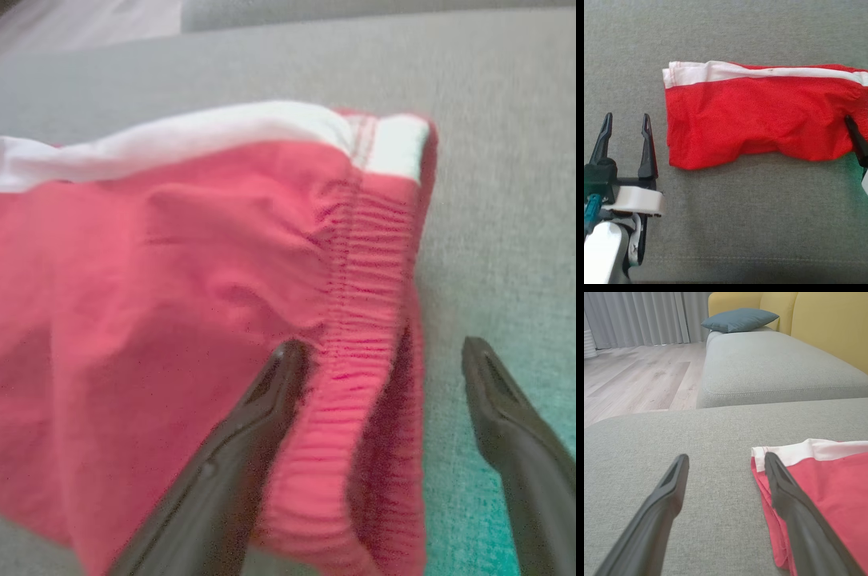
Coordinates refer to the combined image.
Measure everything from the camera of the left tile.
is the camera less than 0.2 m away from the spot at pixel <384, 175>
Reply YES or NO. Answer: YES.
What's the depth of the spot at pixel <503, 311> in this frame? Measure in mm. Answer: About 113 mm.
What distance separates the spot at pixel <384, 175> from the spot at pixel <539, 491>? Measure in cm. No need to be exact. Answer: About 8 cm.
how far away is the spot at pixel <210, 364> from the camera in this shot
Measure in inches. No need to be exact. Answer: About 4 in.
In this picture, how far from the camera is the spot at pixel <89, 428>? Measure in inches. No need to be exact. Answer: About 4 in.
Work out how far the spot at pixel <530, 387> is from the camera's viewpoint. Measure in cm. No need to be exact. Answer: About 10 cm.
